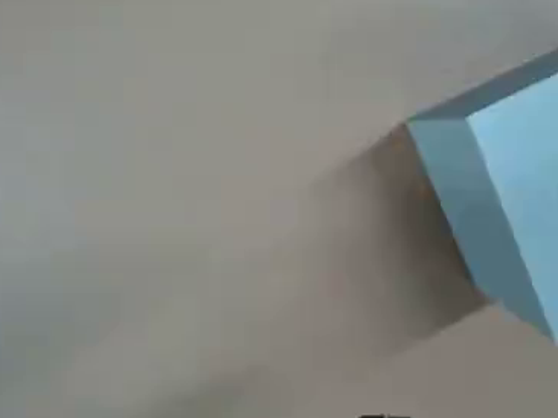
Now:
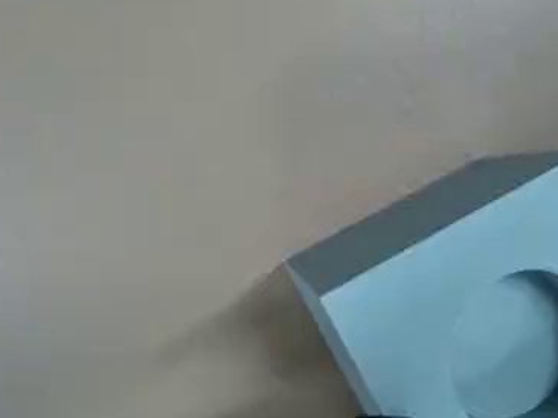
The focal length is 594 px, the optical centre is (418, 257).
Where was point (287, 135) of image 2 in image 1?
[410, 13]
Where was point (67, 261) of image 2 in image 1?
[234, 112]
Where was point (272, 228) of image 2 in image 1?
[395, 93]
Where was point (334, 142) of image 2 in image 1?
[448, 22]
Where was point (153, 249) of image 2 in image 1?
[300, 106]
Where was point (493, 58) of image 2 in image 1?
out of view
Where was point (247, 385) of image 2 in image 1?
[370, 226]
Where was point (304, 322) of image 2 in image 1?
[417, 177]
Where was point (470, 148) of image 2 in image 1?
out of view
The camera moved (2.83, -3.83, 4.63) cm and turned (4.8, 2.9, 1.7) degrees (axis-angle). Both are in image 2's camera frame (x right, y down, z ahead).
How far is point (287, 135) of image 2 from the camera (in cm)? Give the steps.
Match in image 1: (410, 13)
Lens distortion: small
With the camera's turn undone = (410, 13) rotated by (-4.8, -2.9, -1.7) degrees = (374, 70)
Parallax in x = 374 - 287 = 87 px
Pixels from centre = 374 - 418 = -44 px
Depth = (focal length · move right - pixels from centre · move ahead) / parallax = (594 · 2.83 - (-44) · 4.63) / 87 = (1681.02 - (-203.72)) / 87 = 1884.74 / 87 = 21.7 cm
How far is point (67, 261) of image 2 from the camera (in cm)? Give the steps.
Match in image 1: (234, 112)
Lens distortion: small
With the camera's turn undone = (234, 112) rotated by (-4.8, -2.9, -1.7) degrees = (200, 168)
Parallax in x = 200 - 67 = 133 px
Pixels from centre = 200 - 418 = -218 px
Depth = (focal length · move right - pixels from centre · move ahead) / parallax = (594 · 2.83 - (-218) · 4.63) / 133 = (1681.02 - (-1009.34)) / 133 = 2690.36 / 133 = 20.2 cm
